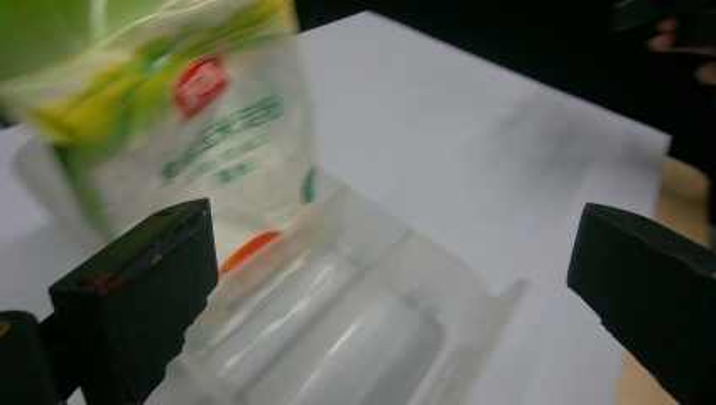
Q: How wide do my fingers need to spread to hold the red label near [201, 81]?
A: Approximately 1.6cm.
